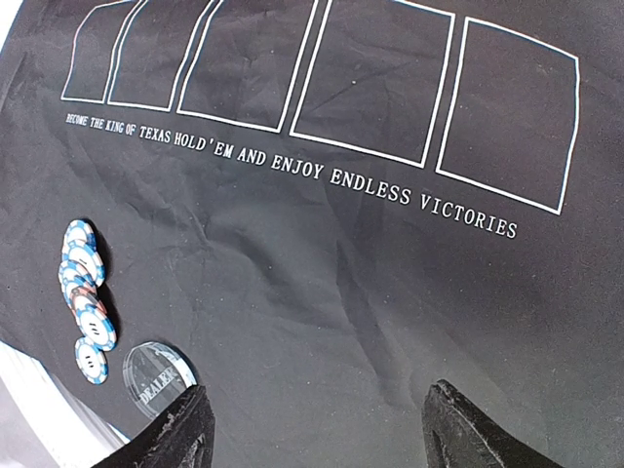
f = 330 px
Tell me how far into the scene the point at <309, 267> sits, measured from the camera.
17 cm

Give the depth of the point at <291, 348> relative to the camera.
17 cm

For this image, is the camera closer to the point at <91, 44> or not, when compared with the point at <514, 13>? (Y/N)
N

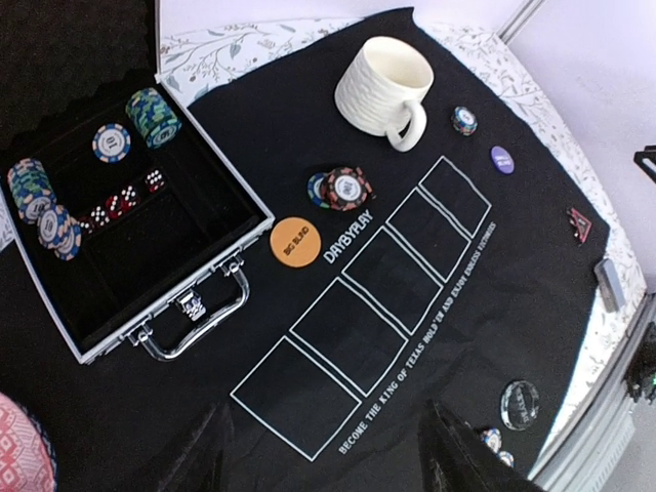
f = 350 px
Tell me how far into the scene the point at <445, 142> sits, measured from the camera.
45 cm

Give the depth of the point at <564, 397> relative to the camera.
37 cm

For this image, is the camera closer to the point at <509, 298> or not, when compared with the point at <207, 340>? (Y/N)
N

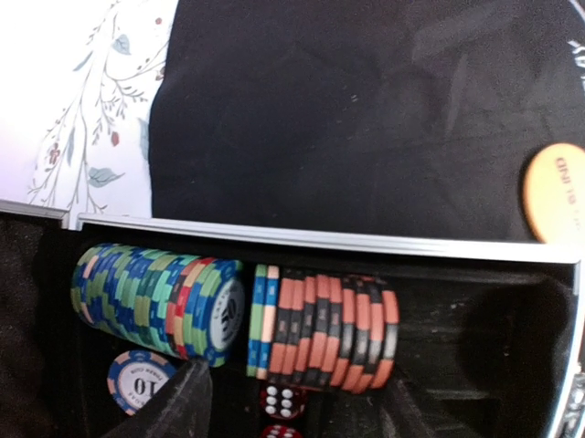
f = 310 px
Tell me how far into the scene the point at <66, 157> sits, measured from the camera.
18 cm

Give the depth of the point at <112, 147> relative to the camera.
16 cm

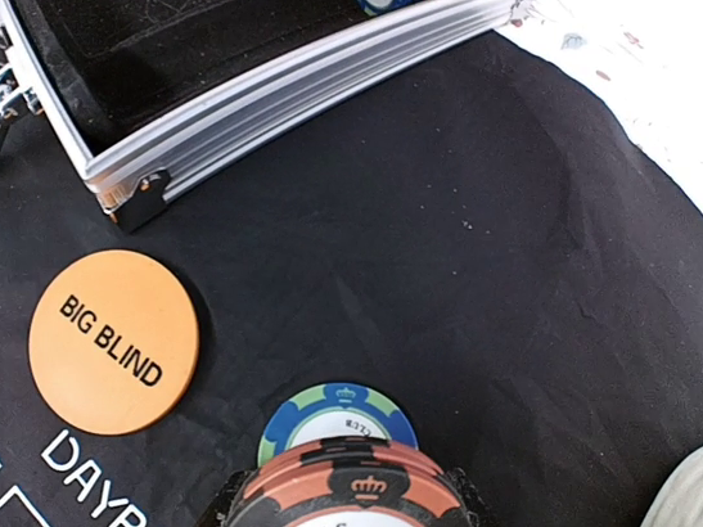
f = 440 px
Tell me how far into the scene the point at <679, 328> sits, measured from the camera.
13 cm

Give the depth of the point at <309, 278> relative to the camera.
12 cm

